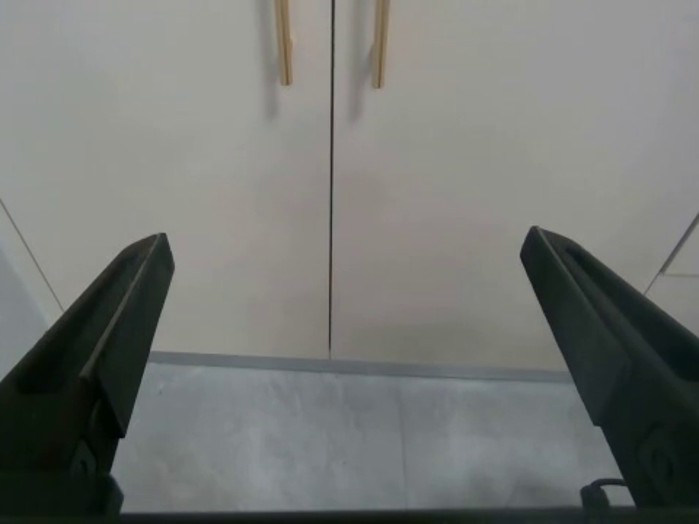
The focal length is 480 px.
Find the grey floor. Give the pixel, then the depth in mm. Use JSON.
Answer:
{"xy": [332, 437], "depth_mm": 709}

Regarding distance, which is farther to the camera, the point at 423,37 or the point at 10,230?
the point at 10,230

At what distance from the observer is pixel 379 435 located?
713mm

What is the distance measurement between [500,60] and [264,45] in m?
0.195

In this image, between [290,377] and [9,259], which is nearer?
[9,259]

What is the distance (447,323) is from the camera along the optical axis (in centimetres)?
62.9

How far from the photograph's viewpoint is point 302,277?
57.0cm

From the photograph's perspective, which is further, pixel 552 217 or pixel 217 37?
pixel 552 217

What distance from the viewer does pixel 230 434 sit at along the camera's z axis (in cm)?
70.7

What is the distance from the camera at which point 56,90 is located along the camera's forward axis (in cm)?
41.2

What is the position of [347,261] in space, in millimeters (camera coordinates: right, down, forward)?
(-4, -1, 553)

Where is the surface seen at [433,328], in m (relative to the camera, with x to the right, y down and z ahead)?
(0.109, 0.088, 0.636)

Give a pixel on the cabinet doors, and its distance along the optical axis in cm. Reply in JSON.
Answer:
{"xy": [332, 217], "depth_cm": 50.9}

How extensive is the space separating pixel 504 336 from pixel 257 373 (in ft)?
1.281

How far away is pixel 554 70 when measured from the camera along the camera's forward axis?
0.407m

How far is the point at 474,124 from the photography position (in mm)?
439

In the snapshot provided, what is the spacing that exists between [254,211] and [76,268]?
9.93 inches

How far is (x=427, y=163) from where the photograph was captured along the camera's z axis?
46.7cm

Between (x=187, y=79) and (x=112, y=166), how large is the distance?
5.16 inches
